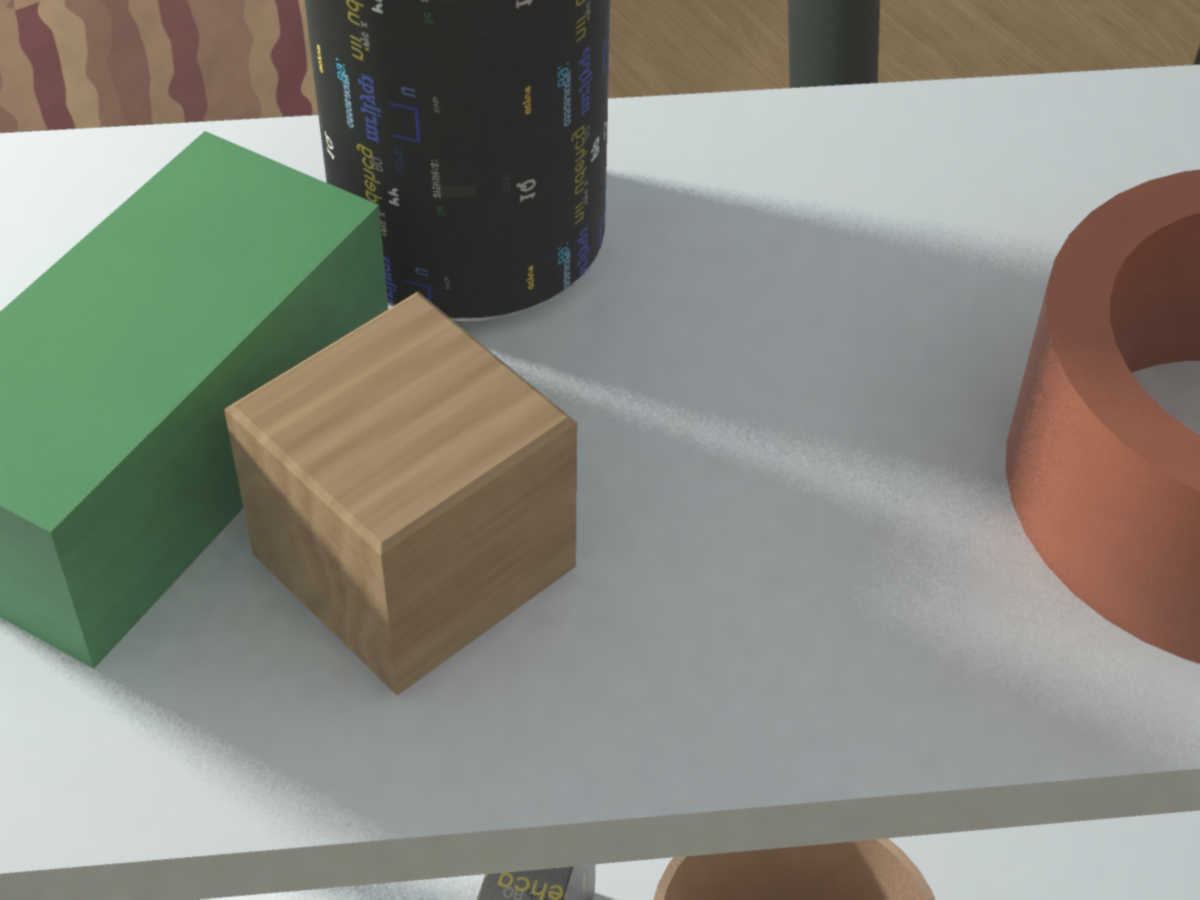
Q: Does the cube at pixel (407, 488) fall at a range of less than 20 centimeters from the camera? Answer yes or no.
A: no
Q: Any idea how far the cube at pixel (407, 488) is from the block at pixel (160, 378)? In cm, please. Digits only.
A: 6.0
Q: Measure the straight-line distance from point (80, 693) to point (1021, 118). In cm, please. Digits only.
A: 28.1
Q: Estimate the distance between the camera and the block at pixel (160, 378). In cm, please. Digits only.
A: 38.5
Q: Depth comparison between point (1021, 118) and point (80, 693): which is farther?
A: point (1021, 118)
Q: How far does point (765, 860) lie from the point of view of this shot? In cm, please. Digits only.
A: 62.0
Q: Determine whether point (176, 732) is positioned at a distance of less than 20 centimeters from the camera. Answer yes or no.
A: no
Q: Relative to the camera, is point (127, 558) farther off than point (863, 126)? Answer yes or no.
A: no
